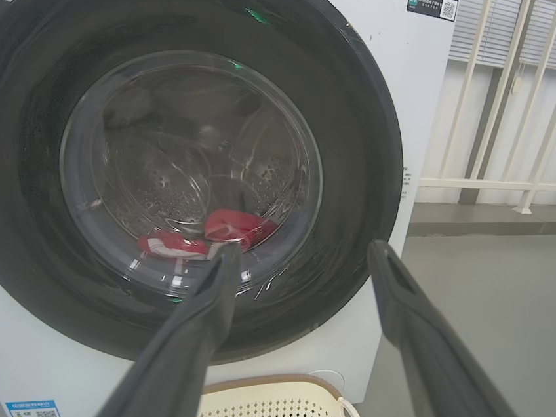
What is the distance between the camera and the door at <3, 168>? Report lengths in centimetres.
33.6 cm
Along the viewing direction, how far away is pixel <546, 61>? Report lengths in centimetres.
132.4 cm
I'd like the distance from the camera to pixel <509, 385>. Report lengths in centimetres.
67.8 cm
Compare pixel <411, 343> with pixel <29, 347>: which one is closer to the camera?
Pixel <411, 343>
